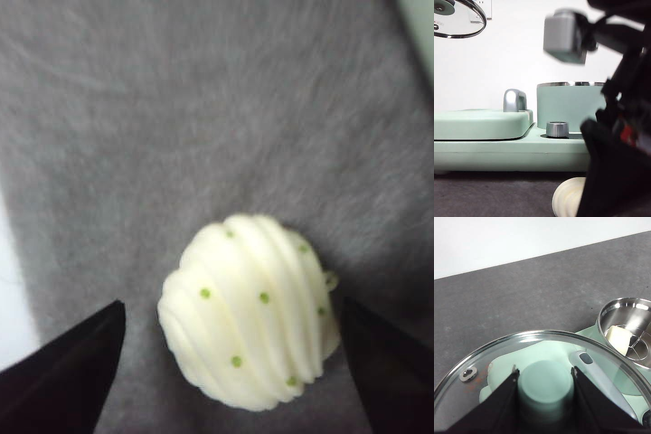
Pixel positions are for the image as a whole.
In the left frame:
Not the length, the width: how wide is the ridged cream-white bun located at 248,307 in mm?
approximately 50 millimeters
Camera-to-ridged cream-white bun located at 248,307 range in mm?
approximately 110 millimeters
